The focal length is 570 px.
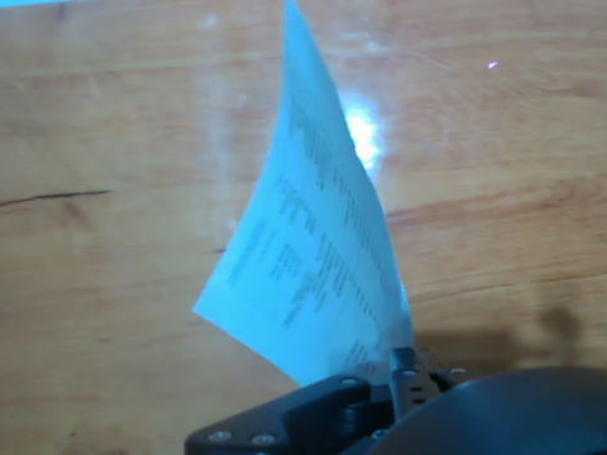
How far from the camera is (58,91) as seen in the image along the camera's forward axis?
50.4cm

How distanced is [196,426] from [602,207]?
1.265 ft

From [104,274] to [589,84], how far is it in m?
0.436

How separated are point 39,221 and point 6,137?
8.0 cm

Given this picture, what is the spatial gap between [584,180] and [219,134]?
305 mm

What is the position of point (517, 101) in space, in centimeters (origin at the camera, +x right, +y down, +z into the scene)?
(17.6, -10.3, 46.7)

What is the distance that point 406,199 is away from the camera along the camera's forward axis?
476mm

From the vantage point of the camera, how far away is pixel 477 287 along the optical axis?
0.472 metres

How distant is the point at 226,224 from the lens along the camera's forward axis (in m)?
0.492

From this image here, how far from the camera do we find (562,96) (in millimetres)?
463

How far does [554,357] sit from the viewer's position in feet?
1.531

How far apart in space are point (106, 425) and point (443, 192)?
13.84 inches

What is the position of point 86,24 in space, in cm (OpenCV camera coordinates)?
(-18.7, -17.5, 50.1)

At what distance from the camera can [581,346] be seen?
1.523ft

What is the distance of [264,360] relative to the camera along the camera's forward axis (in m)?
0.492

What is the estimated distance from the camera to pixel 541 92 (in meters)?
0.465

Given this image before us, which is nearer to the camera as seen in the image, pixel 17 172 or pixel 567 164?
pixel 567 164

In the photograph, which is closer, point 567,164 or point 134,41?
point 567,164

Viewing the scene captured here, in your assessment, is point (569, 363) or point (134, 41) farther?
point (134, 41)

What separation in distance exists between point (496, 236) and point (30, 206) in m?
0.400

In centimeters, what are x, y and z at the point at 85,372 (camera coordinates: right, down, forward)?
(-19.0, 12.6, 50.4)
